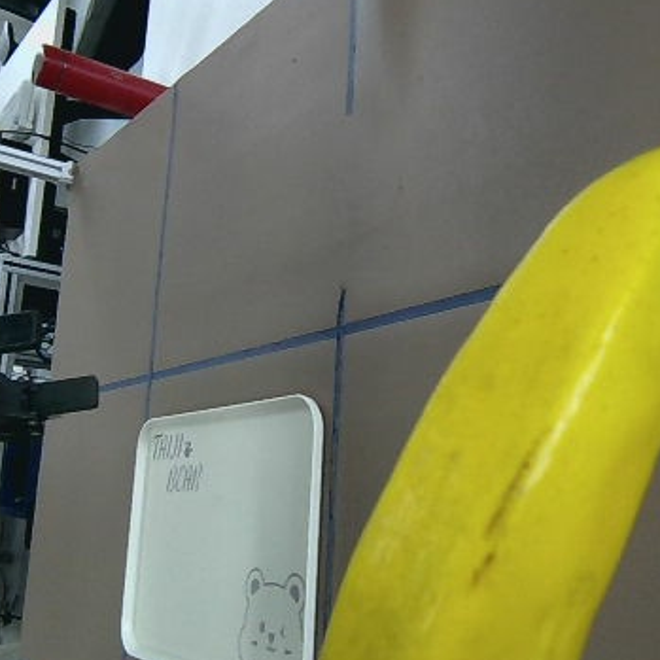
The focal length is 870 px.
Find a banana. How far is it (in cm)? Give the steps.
Position in the image: (490, 547)
Opposite edges: (416, 424), (634, 518)
Size in the image = √((634 − 416)² + (518 − 424)²) = 237 px
Real size ≈ 3.3 cm
Distance = focal length × real size / size in the image = 870 × 3.3 / 237 = 12.1 cm
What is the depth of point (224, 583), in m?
0.861
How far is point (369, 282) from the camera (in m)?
0.747
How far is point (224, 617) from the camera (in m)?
0.851
